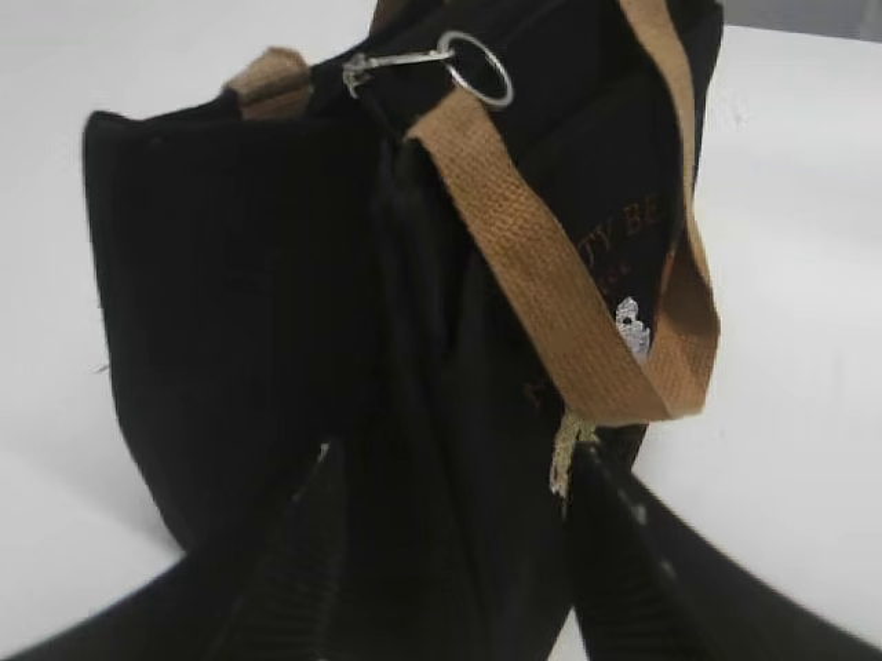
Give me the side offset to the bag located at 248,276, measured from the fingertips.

5.2 cm left

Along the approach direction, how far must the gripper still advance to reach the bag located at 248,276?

About 6.3 cm

